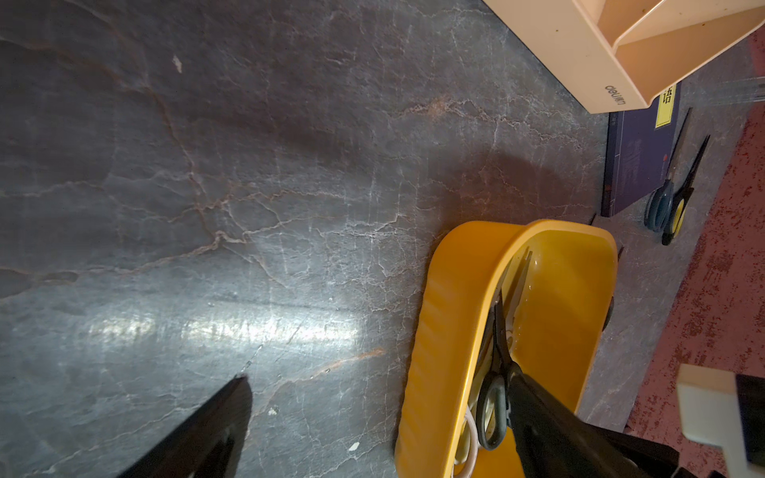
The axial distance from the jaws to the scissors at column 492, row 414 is 9 centimeters.
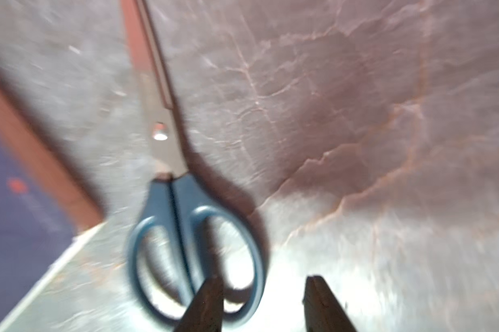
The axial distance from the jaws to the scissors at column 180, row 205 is 4 centimeters.
